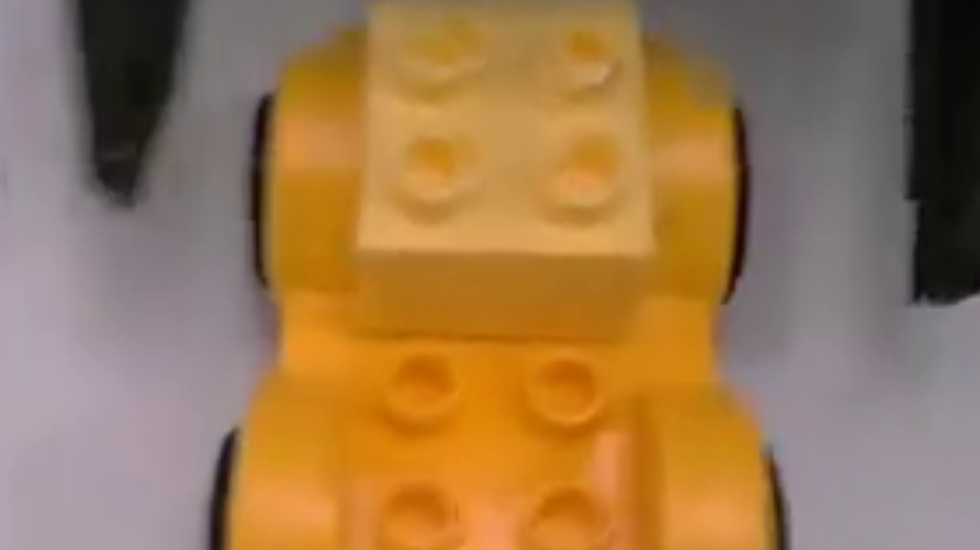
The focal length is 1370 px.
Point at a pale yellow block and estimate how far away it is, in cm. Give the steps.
Pixel: (505, 183)
Opposite edges: (365, 166), (649, 166)
Span in pixels = 649 − 365 = 284 px
True span ≈ 3.0 cm
Depth = focal length × true span / span in pixels = 1370 × 3.0 / 284 = 14.5 cm
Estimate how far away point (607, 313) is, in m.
0.149
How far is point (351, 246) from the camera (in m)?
0.156
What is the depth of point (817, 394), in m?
0.178
